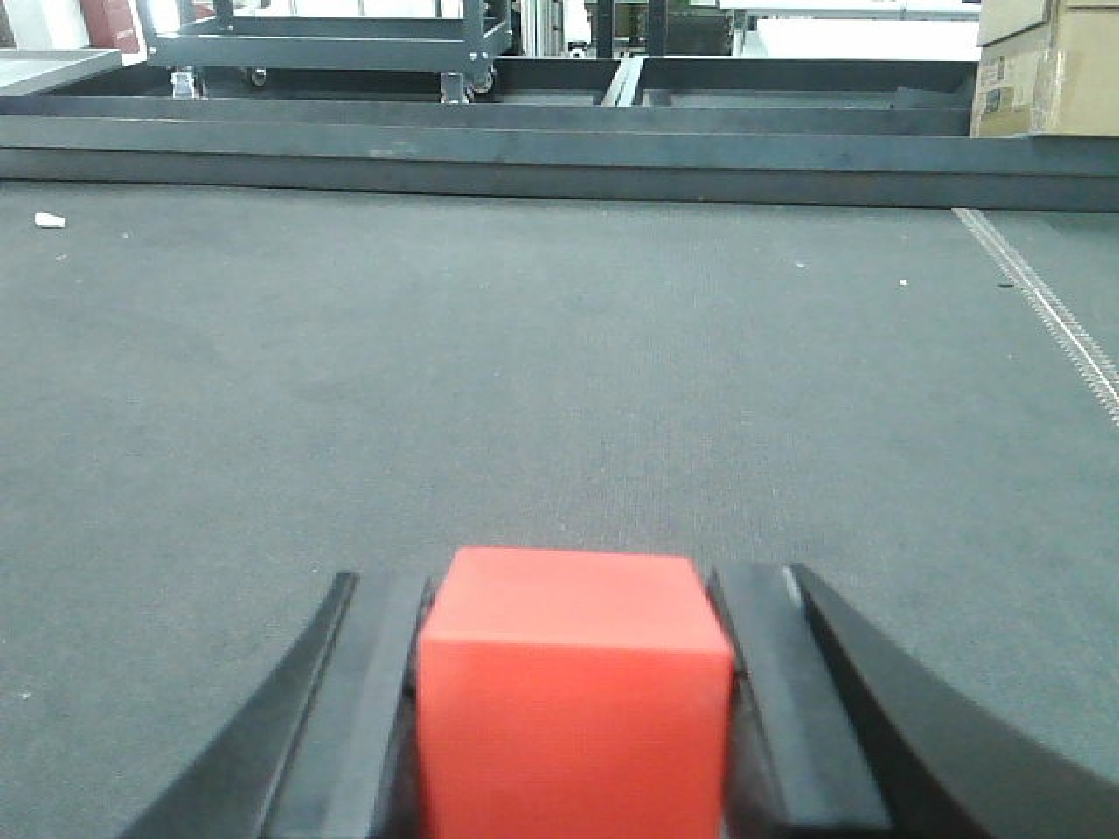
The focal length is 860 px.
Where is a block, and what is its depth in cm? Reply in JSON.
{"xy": [572, 672], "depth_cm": 8.8}
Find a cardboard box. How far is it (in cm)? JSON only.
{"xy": [1046, 79], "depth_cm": 86.1}
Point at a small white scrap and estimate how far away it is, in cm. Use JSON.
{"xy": [44, 219], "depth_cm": 94.6}
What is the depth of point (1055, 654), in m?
0.418
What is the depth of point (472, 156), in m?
0.975
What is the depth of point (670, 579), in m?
0.105
